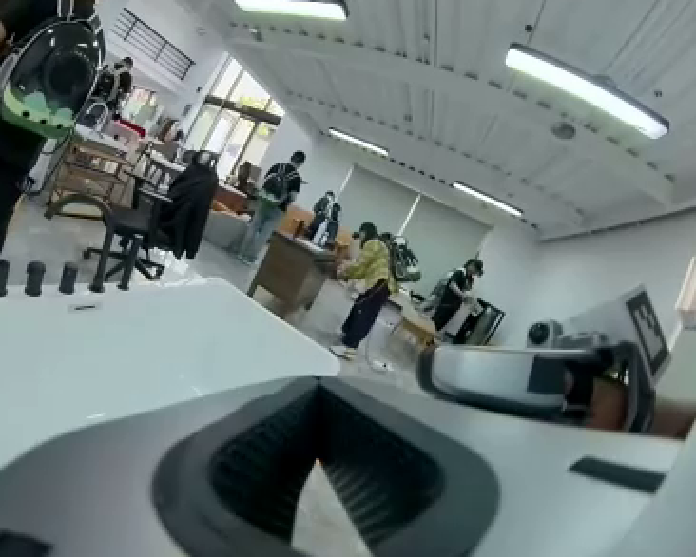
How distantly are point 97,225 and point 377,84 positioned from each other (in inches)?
128.60

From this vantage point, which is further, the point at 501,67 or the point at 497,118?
the point at 497,118

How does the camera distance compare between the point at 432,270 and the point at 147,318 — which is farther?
the point at 432,270

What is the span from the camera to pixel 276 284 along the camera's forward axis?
2.472m

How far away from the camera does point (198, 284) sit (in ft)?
3.538

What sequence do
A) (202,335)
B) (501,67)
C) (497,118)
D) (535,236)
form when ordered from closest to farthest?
(202,335), (501,67), (497,118), (535,236)

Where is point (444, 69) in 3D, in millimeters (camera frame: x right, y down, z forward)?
(896, -1804, 2106)

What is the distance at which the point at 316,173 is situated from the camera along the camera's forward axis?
4293mm

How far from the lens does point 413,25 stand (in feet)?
5.643

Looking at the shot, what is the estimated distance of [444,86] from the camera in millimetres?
2167

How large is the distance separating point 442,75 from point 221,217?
2.836 metres

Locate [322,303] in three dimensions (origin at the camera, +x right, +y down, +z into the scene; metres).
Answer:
(-0.305, 0.302, 3.470)

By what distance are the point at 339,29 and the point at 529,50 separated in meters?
1.715

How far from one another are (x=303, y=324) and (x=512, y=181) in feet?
11.599

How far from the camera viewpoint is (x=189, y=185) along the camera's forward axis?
166.6cm

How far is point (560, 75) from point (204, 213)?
2376 millimetres

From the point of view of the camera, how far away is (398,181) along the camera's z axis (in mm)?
4279

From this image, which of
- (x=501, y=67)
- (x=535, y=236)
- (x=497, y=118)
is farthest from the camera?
(x=535, y=236)

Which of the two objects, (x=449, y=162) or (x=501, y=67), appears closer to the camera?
(x=501, y=67)

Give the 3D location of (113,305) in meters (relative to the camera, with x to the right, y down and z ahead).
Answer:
(-0.667, 0.096, 0.676)

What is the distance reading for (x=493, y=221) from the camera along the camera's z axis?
4.352 metres

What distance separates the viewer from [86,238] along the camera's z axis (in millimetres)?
1705

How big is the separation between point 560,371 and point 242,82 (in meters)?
5.022
